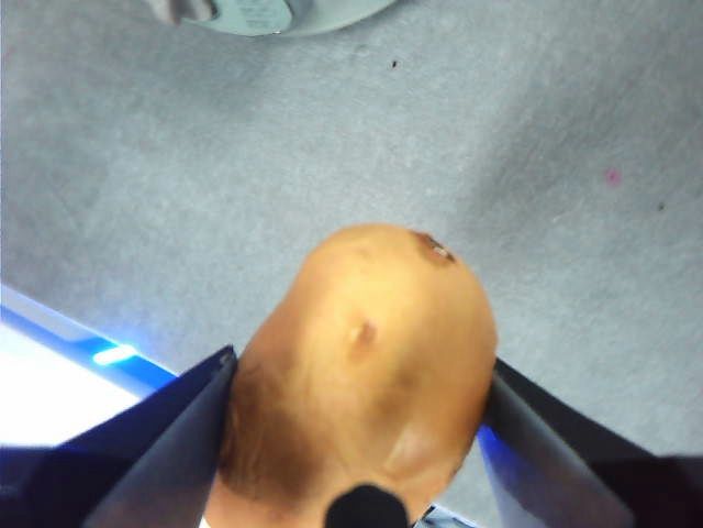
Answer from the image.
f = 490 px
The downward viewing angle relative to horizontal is 83°.
